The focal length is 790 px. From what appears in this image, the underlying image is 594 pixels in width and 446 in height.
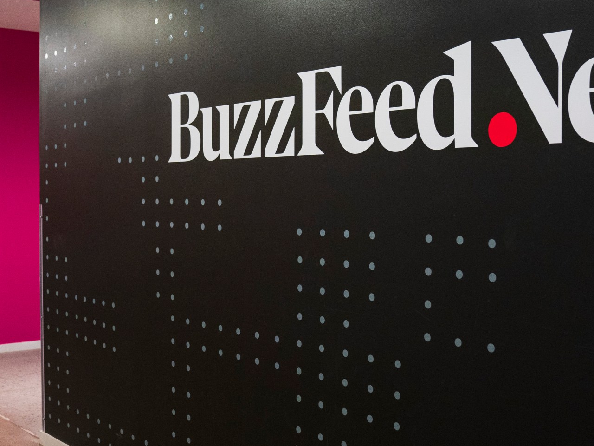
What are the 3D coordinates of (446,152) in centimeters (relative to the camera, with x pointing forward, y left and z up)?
(225, -42, 20)

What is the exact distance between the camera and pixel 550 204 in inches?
79.7

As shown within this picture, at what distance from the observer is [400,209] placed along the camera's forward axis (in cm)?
238

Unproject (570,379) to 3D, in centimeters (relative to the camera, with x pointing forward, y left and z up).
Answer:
(200, -67, -39)

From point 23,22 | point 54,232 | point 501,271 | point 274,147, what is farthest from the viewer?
point 23,22

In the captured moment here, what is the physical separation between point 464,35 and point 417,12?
0.62ft

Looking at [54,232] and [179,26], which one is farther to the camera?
[54,232]

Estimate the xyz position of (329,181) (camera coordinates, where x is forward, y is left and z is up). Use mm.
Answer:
(2607, -104, 136)

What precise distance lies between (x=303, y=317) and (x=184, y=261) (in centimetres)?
73

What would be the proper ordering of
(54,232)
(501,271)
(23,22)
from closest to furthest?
(501,271)
(54,232)
(23,22)

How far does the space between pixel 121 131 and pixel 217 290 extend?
39.4 inches

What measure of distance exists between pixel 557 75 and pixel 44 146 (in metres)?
3.06

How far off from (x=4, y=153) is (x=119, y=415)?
13.0 ft

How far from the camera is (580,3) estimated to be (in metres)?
1.95

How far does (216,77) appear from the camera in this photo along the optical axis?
3050 millimetres

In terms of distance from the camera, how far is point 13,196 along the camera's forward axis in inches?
273

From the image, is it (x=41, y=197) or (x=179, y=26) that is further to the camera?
(x=41, y=197)

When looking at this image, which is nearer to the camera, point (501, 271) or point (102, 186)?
point (501, 271)

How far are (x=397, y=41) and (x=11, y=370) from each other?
16.1 ft

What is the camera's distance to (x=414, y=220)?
7.68 feet

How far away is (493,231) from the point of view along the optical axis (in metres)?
2.15

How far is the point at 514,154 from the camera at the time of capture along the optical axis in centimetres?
209

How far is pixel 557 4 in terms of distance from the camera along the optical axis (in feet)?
6.53
